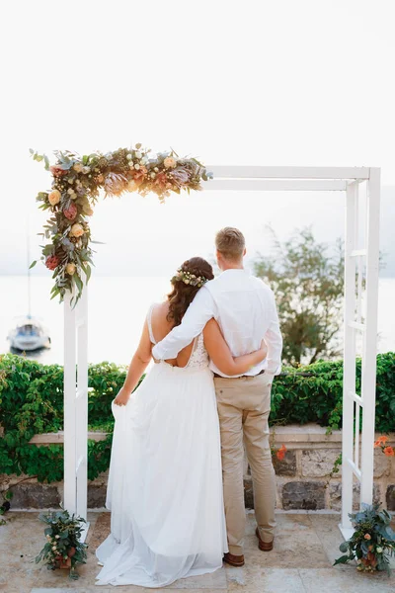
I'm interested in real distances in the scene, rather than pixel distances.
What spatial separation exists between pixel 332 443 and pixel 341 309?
4042 mm

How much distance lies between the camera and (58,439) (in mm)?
3494

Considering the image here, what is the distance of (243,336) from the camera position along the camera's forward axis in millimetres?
2902

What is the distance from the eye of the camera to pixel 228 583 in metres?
2.76

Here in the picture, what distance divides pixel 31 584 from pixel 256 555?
121 cm

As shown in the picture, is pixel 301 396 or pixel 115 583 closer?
pixel 115 583

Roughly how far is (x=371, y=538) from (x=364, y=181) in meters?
1.95

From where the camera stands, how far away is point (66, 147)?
2.82m

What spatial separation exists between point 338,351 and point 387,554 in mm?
4566

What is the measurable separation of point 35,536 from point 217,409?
4.55ft

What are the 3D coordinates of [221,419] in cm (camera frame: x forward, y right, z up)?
(296, 13, -66)

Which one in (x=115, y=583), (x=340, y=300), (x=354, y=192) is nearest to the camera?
(x=115, y=583)

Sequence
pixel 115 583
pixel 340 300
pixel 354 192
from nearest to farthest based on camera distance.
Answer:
1. pixel 115 583
2. pixel 354 192
3. pixel 340 300

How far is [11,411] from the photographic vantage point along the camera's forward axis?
11.6ft

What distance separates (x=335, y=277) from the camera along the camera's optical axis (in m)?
7.39

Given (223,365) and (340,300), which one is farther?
(340,300)

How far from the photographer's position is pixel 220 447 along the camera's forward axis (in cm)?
296

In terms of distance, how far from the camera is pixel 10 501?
3.57 m

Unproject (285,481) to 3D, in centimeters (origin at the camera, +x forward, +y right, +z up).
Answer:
(359, 58, -121)

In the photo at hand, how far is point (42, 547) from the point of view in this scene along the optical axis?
10.3 ft

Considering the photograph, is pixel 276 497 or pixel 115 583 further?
pixel 276 497

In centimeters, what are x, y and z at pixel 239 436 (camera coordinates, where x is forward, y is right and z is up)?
(298, 23, -76)

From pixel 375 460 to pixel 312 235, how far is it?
429 cm
